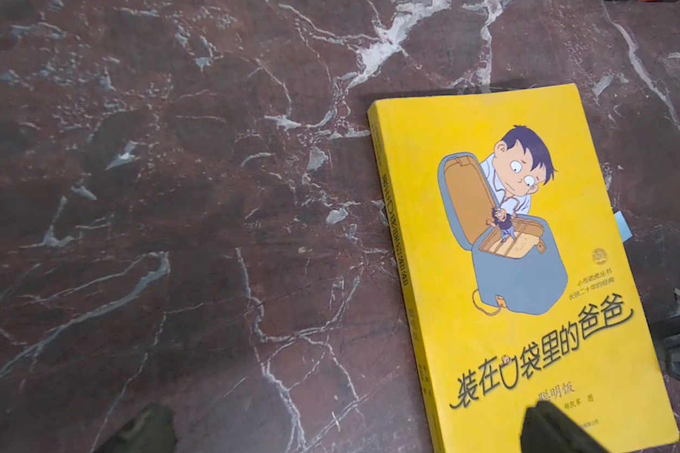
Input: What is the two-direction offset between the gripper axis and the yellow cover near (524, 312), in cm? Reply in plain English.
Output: Shift 10.1 centimeters right and 5.6 centimeters down.
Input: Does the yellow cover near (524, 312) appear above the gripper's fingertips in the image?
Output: Yes.
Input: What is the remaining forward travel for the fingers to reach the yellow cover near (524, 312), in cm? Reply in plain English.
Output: Roughly 10.0 centimeters ahead of the tips.
